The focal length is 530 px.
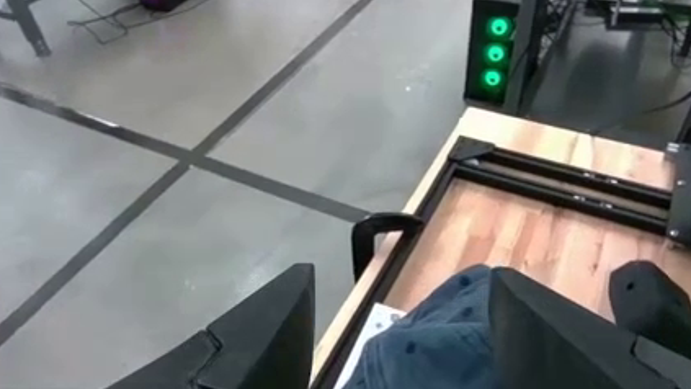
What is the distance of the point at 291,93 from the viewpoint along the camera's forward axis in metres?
2.54

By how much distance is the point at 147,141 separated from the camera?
2349 millimetres

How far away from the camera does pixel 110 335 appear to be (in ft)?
5.39

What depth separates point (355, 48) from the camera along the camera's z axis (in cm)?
280.8

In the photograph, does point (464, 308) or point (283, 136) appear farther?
point (283, 136)

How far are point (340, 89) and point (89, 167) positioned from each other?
1167 millimetres

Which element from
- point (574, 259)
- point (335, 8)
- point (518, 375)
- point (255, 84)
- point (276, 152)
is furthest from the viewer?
point (335, 8)

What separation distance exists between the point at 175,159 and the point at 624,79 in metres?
1.96

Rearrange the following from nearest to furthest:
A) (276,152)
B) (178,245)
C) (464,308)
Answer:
(464,308), (178,245), (276,152)

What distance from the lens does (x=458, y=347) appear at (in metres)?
0.38

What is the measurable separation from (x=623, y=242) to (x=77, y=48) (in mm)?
3098

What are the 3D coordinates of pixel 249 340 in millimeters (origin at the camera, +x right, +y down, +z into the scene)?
(-13, 20, 72)

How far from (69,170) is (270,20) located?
4.707ft

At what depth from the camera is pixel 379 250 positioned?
28.40 inches

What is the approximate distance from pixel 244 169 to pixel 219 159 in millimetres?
137

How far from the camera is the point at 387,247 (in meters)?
0.72

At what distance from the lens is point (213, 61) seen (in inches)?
110.27

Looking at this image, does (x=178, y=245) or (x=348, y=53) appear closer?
(x=178, y=245)

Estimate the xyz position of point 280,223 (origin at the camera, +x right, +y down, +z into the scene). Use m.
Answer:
(-0.237, 0.105, 1.941)

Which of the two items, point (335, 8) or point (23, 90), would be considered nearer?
point (23, 90)

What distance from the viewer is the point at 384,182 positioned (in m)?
2.07

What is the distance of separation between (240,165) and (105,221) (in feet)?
1.82

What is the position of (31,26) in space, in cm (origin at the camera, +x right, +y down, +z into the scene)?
(-169.2, -90.3, 289.2)
